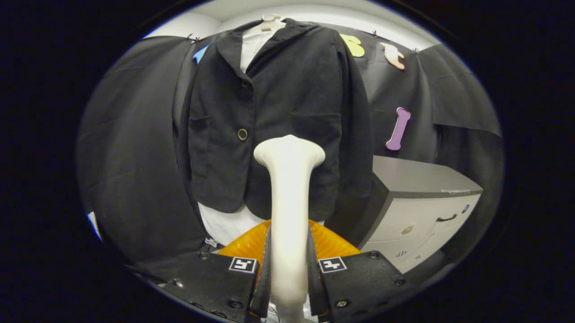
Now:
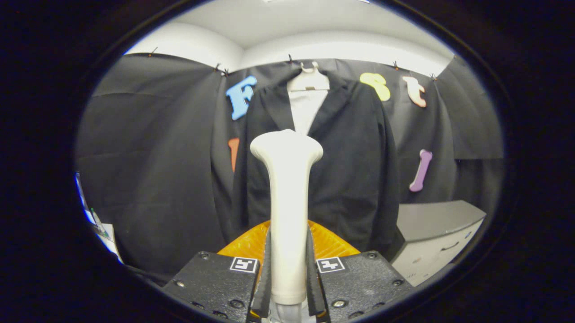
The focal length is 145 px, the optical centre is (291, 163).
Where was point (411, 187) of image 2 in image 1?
[388, 145]
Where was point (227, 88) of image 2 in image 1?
[195, 52]
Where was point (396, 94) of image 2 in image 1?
[372, 54]
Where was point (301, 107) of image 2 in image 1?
[252, 43]
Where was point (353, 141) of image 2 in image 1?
[305, 63]
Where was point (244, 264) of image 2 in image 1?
on the gripper
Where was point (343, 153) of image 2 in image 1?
[292, 73]
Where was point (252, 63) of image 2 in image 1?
[224, 30]
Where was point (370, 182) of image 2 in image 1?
[328, 103]
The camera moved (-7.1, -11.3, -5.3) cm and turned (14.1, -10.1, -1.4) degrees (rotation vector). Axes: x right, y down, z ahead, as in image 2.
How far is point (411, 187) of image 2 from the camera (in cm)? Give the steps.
Match in image 1: (388, 145)
Lens distortion: too large to triangulate
Estimated depth: about 63.7 cm
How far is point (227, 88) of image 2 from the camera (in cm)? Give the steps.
Match in image 1: (195, 52)
Lens distortion: too large to triangulate
Estimated depth: about 88.8 cm
